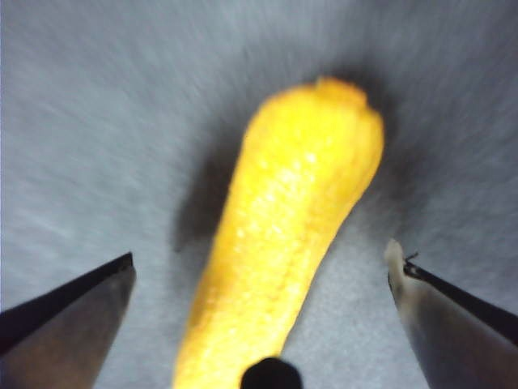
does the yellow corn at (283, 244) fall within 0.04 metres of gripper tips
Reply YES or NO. YES
